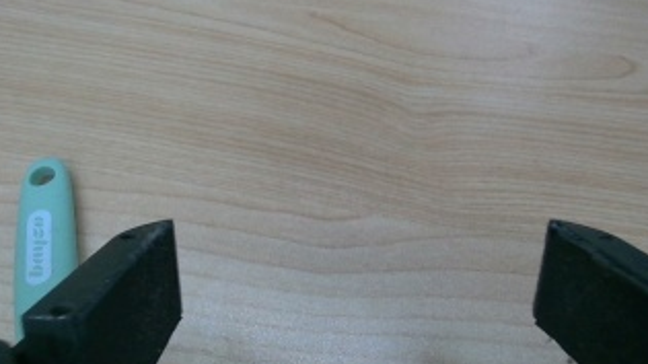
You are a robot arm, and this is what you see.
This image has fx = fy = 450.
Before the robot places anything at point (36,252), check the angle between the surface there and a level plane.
1 deg.
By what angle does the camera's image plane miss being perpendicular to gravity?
32 deg.
